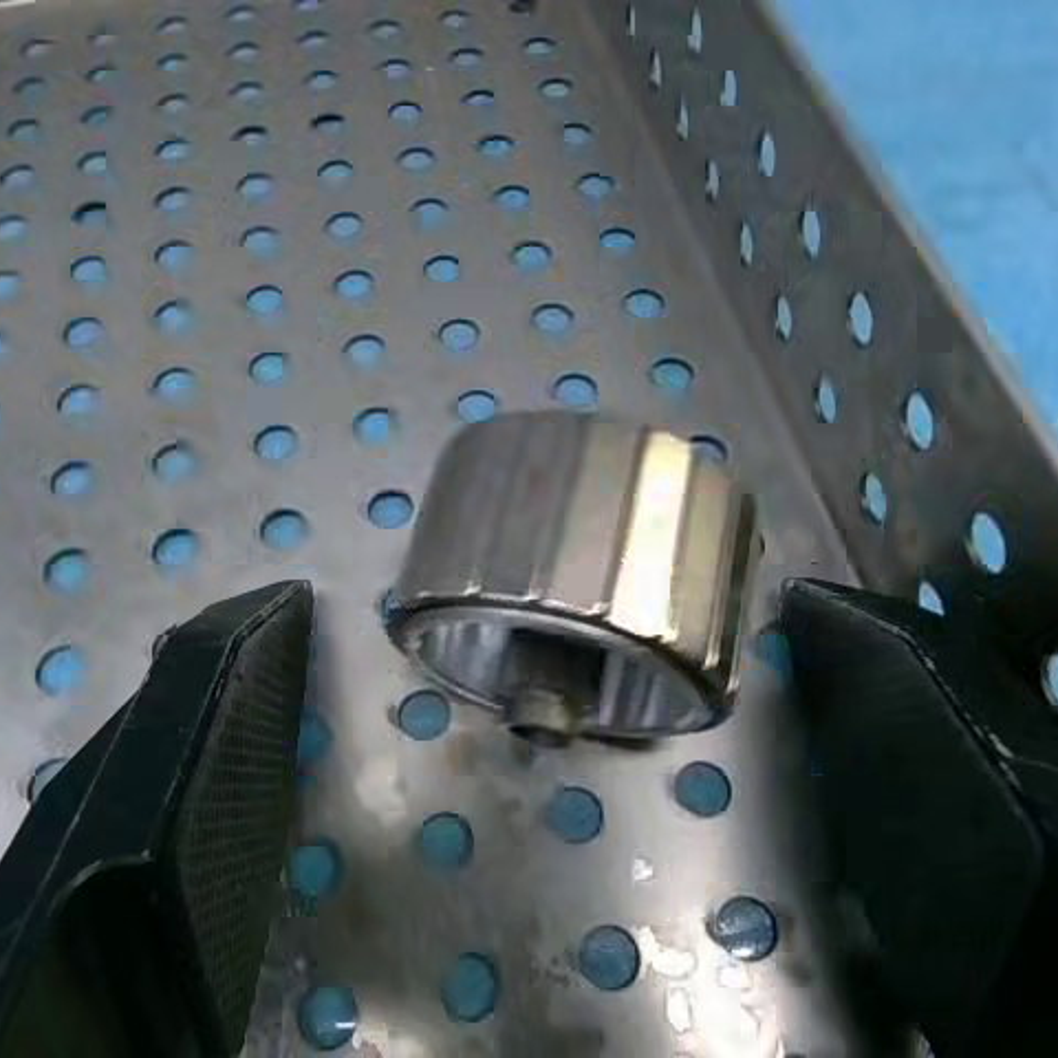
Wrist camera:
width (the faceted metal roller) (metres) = 0.03
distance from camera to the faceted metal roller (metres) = 0.08
